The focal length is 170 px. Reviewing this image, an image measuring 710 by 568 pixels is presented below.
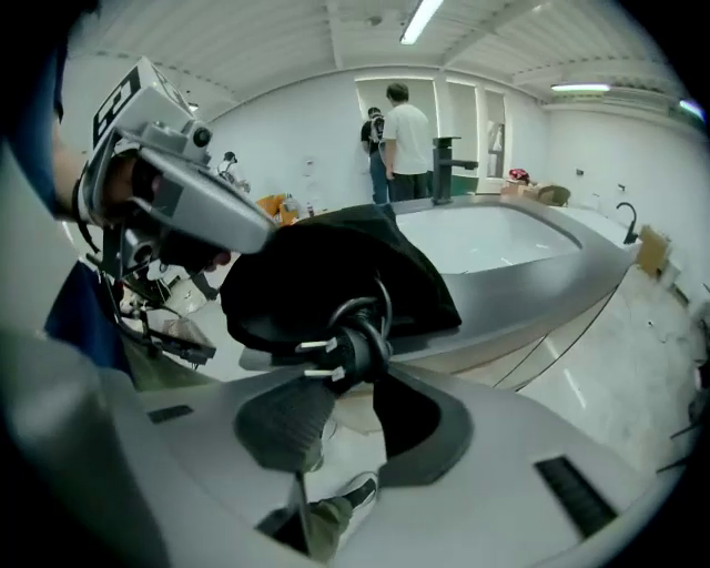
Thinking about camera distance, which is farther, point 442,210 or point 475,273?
point 442,210

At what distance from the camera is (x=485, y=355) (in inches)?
5.62

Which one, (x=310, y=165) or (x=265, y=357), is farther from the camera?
(x=310, y=165)

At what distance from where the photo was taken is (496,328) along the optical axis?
0.380 feet

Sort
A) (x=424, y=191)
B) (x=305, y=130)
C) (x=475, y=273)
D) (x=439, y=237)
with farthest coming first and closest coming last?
(x=305, y=130), (x=424, y=191), (x=439, y=237), (x=475, y=273)

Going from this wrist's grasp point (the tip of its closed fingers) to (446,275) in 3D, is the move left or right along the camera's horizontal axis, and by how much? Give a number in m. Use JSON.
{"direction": "right", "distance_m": 0.113}

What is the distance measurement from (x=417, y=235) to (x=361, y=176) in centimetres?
317.6

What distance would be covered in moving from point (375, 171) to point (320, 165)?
4.323ft

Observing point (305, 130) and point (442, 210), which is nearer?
point (442, 210)

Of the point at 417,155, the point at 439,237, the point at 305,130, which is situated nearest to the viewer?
the point at 439,237

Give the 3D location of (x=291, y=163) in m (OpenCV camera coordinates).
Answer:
(-1.208, -2.216, 2.683)

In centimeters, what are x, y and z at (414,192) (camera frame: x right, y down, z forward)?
(66.3, -97.9, 168.0)

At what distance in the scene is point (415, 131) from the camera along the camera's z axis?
1.204 meters

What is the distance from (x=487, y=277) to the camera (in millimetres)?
163

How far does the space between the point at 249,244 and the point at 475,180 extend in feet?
12.890

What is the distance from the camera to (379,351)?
8.8 cm

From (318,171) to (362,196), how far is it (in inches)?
39.05

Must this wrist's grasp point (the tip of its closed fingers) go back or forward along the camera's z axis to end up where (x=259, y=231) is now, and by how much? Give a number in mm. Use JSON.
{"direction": "back", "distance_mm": 21}

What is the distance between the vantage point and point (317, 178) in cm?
290.7

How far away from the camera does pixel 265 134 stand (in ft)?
7.494

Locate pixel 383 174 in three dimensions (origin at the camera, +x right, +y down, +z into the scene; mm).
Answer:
(401, -1490, 2112)

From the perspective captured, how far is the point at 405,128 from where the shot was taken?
117.5 cm

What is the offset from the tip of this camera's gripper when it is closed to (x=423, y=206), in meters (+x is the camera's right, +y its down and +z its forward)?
(0.205, -0.266, 0.335)

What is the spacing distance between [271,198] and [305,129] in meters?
1.439

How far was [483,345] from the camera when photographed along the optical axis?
12.3cm

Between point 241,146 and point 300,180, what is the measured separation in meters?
1.396

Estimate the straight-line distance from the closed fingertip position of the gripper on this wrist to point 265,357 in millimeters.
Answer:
87
